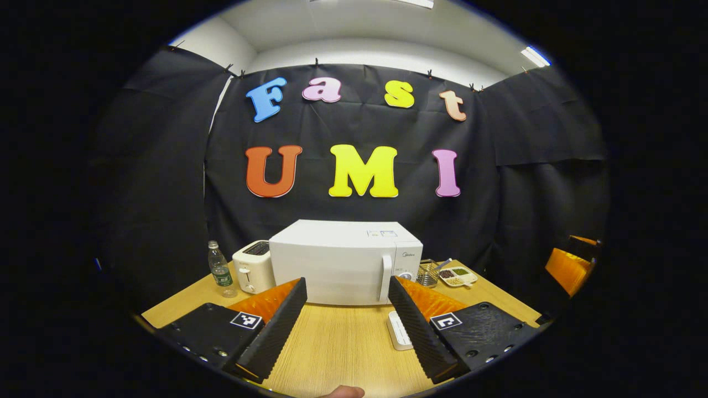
depth to the spot at pixel (406, 236): 18.2 in
the spot at pixel (498, 180)–the toaster located at (251, 271) distance: 53.4 in
divided snack dish pixel: (458, 276)
